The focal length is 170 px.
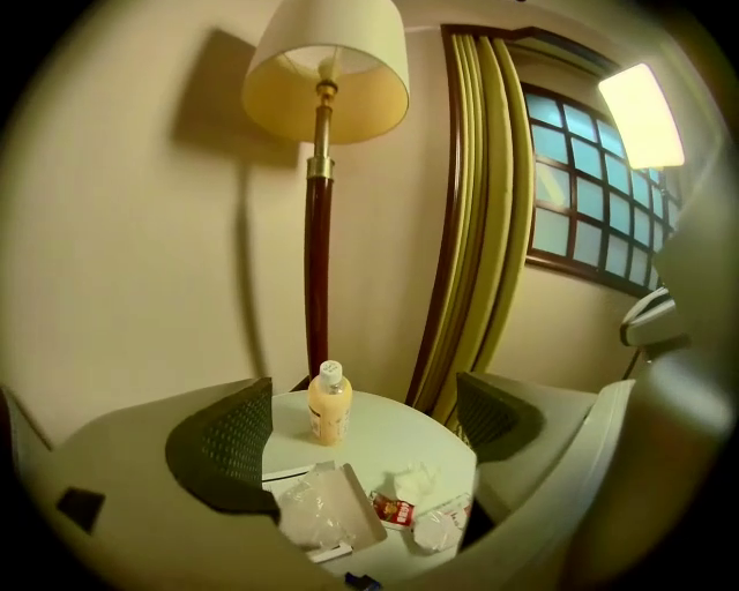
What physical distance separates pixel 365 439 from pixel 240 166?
0.75m

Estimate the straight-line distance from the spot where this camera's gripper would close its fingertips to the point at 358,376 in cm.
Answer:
84.7

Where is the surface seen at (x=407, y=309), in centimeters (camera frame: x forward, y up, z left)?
(68.9, -7.2, -17.0)

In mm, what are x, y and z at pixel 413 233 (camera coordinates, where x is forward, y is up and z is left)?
(617, 217, -182)

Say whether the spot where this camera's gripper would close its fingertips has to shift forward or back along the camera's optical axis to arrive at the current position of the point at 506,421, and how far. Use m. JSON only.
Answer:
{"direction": "back", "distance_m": 0.055}

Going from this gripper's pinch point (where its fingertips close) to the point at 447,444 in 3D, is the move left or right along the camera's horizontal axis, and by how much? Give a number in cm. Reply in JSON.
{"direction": "right", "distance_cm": 14.2}

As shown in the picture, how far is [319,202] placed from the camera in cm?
36.8

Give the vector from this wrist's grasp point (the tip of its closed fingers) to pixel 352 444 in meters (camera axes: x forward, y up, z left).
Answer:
(0.131, -0.208, 0.029)

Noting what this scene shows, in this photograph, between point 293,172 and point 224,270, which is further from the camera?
point 293,172

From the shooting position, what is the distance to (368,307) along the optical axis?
0.75 meters

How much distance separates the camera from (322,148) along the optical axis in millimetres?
339

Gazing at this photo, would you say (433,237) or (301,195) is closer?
(433,237)

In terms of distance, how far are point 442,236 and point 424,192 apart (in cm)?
17.7

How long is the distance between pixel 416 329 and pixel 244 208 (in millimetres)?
757

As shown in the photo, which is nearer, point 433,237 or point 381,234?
point 433,237

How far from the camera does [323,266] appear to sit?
421 mm

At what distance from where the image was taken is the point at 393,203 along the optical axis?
0.62 metres

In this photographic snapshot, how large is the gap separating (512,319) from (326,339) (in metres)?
0.93

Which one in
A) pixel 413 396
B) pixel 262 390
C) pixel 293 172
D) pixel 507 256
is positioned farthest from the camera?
pixel 413 396

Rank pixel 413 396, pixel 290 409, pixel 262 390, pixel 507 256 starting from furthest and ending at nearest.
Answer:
pixel 413 396 → pixel 507 256 → pixel 290 409 → pixel 262 390

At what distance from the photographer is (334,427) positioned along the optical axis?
22.5 centimetres

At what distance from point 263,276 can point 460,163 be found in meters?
0.81

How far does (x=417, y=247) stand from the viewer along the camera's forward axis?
62.4 centimetres

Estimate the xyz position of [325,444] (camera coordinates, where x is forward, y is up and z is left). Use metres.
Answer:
(0.233, -0.257, 0.067)

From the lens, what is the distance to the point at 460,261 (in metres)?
0.61

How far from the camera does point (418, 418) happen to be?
11.87 inches

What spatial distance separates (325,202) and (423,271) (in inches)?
16.78
